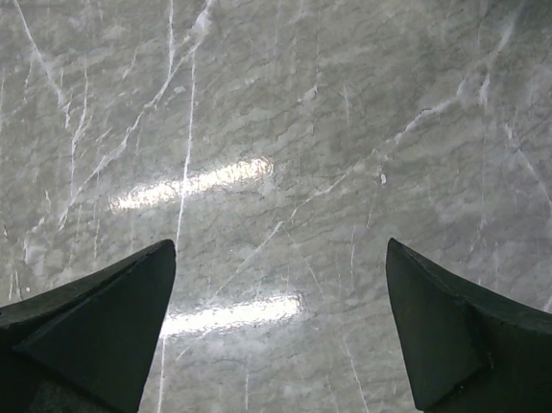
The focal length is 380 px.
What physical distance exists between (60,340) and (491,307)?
9.2 cm

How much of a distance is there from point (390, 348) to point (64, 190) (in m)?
0.302

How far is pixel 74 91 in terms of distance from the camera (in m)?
0.326

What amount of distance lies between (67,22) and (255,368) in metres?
0.330

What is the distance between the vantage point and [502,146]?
25.5 centimetres

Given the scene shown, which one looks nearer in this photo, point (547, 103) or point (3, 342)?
point (3, 342)

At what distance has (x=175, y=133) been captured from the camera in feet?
1.012

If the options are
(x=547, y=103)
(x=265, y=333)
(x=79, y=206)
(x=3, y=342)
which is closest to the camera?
(x=3, y=342)

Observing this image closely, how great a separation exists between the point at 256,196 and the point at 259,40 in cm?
12.0

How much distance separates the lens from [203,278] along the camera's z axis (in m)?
0.312

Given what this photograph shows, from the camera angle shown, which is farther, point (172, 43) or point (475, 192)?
point (172, 43)

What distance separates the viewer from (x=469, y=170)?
0.857 feet

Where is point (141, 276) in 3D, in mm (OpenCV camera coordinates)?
(-42, 22, 119)

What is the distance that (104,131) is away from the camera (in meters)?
0.322

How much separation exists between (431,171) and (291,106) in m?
0.114

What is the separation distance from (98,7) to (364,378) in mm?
370

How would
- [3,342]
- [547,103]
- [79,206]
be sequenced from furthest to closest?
[79,206] → [547,103] → [3,342]

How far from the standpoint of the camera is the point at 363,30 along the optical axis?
0.887 feet

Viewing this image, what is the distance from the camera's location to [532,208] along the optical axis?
0.254 m

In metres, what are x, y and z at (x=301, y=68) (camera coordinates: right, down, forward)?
(0.020, -0.104, 0.282)

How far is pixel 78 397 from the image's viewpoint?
86mm

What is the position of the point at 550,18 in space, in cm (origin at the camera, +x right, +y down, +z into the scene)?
(18.5, -12.7, 24.3)

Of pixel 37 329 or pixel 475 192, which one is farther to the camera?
pixel 475 192
